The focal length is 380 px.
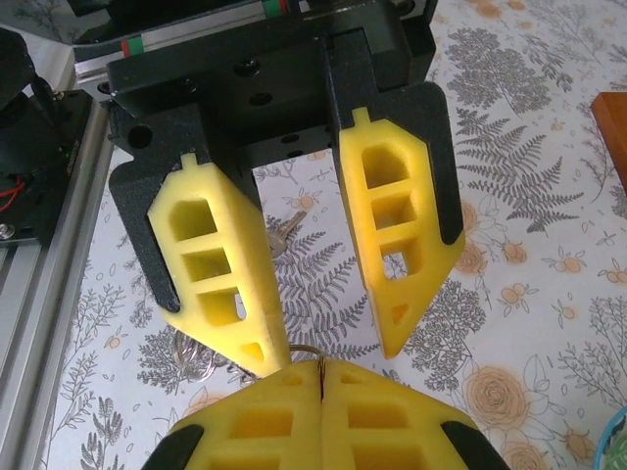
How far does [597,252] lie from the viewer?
309 millimetres

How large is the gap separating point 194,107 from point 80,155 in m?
0.36

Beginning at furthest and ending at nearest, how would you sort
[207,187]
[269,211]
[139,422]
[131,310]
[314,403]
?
[269,211] → [131,310] → [139,422] → [207,187] → [314,403]

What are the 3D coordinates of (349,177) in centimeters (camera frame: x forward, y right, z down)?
(9.3, 0.8, -1.4)

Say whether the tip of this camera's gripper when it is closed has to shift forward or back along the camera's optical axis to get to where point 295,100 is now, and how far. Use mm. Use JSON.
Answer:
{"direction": "forward", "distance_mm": 18}

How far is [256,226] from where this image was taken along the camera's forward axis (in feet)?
0.41

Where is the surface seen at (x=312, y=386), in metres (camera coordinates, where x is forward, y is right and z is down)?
(0.076, -0.001, 0.030)

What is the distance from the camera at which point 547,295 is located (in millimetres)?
293

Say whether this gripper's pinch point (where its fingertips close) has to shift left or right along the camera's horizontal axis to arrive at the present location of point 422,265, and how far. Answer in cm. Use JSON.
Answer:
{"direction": "right", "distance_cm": 2.6}

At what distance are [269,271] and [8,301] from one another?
308 mm

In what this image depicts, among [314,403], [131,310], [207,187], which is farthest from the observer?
[131,310]

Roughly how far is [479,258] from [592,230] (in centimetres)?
10.2

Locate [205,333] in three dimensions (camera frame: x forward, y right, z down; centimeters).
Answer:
(9.9, -2.9, 2.6)

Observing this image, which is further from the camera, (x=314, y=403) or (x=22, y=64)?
(x=22, y=64)

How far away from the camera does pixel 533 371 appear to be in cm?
26.5

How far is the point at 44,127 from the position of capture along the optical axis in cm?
35.1

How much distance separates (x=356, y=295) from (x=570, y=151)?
25.7 centimetres

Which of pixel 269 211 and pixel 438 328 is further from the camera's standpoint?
pixel 269 211

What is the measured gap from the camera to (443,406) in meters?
0.07

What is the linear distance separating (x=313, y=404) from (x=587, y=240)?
335 millimetres

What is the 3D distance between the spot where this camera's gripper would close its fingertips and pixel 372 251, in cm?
3.4

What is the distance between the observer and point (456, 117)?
1.297 feet

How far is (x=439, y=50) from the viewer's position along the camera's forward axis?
45.3 cm

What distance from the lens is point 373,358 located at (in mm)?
276

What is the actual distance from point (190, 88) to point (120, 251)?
279mm

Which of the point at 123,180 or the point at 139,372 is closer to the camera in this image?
the point at 123,180

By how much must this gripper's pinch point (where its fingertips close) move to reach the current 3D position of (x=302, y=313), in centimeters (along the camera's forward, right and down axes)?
(20.2, -1.2, 2.5)
